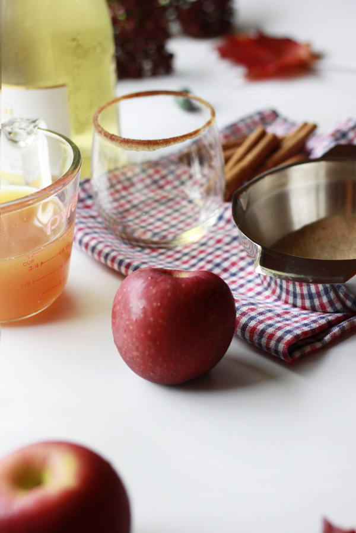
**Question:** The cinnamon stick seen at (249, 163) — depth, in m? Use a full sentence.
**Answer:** From the viewpoint of this photo, the cinnamon stick seen at (249, 163) is 0.634 metres away.

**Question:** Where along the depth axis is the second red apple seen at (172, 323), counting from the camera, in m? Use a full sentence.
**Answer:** The second red apple seen at (172, 323) is at a depth of 0.449 metres.

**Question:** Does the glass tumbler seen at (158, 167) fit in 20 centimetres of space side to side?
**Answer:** Yes

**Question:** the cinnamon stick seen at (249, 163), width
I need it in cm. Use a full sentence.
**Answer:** The true width of the cinnamon stick seen at (249, 163) is 1.2 centimetres.

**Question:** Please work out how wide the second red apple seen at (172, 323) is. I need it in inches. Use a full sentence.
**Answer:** To fit around the second red apple seen at (172, 323), the fingers should spread 2.6 inches.

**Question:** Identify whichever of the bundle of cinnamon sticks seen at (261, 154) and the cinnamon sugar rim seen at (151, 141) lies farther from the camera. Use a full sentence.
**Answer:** Measured from the camera, the farther of the bundle of cinnamon sticks seen at (261, 154) and the cinnamon sugar rim seen at (151, 141) is the bundle of cinnamon sticks.

